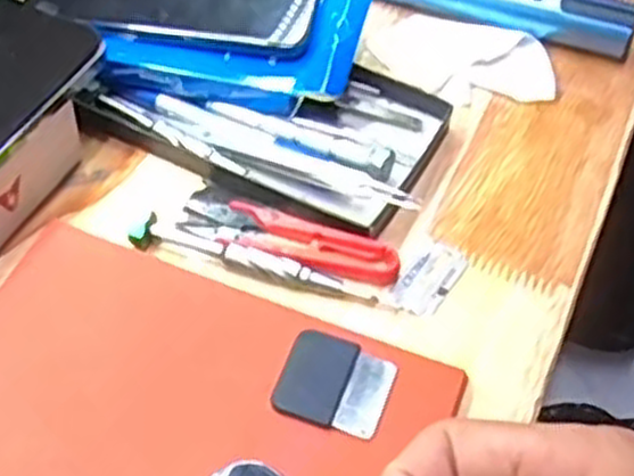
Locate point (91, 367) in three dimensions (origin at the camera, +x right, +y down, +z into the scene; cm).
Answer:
(-9.1, 5.2, 35.6)

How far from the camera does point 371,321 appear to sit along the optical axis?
15.06 inches

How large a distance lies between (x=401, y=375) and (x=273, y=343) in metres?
0.05

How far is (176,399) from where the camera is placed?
1.148 feet

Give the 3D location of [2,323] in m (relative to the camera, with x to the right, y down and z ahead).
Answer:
(-0.131, 0.036, 0.367)

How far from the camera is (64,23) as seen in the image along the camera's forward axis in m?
0.40

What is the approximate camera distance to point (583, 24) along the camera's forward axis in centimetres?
48.2

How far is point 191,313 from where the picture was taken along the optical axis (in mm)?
372

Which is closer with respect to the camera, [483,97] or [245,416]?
[245,416]

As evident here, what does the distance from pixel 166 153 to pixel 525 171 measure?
176 millimetres

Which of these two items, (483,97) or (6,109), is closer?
(6,109)

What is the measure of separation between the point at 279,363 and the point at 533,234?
142 millimetres

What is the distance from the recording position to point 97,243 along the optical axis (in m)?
0.40

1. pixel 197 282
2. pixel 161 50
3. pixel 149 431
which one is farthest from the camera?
pixel 161 50

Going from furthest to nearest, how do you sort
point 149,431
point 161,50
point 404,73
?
point 404,73
point 161,50
point 149,431

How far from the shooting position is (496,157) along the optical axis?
45.0 centimetres

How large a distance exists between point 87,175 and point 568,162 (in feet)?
0.78

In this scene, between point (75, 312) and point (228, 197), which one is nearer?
point (75, 312)

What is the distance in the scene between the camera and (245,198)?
1.371ft

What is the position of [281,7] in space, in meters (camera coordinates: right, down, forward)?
(-0.018, -0.116, 0.447)

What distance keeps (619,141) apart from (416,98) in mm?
105

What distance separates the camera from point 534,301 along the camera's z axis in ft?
1.30

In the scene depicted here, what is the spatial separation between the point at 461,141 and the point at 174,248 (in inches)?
6.20
